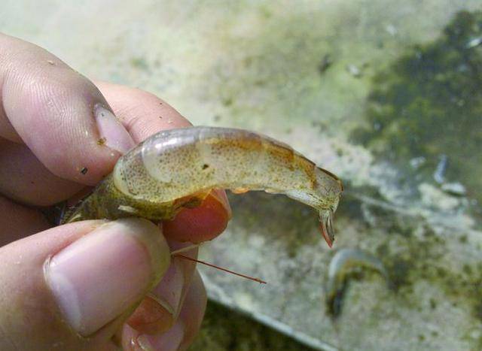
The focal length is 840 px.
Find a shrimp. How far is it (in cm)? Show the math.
Position in the image: (204, 171)
Edges: (64, 216), (335, 176)
Size in pixels = √((335 − 64)² + (216 − 176)²) = 274 px
Real size ≈ 4.0 cm
Depth = focal length × real size / size in pixels = 840 × 4.0 / 274 = 12.3 cm
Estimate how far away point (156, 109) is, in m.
0.160
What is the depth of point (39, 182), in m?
0.154
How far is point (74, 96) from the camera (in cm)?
13.9
